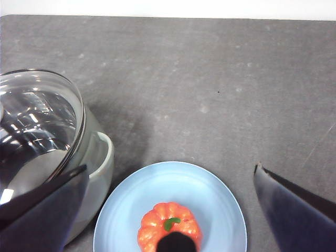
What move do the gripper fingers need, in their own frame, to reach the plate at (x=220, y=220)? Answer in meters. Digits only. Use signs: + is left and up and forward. -0.067, -0.169, +0.142
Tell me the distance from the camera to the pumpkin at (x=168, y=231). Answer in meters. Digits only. 0.275
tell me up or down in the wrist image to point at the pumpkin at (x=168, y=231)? down
